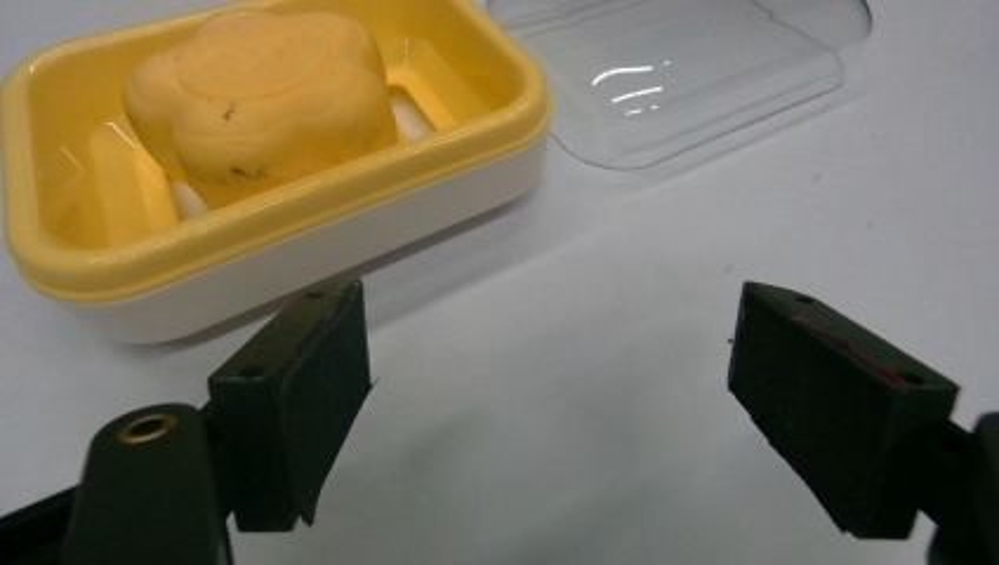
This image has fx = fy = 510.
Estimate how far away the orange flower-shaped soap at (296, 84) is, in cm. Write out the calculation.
Physical size ≈ 6.2 cm
Edge pixels: (142, 138), (380, 55)
Size in pixels = √((380 - 142)² + (138 - 55)²) = 252 px
Depth = focal length · physical size / size in pixels = 510 · 6.2 / 252 = 12.5 cm
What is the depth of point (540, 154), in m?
0.142
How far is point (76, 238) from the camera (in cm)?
11.5
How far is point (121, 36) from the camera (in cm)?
14.5
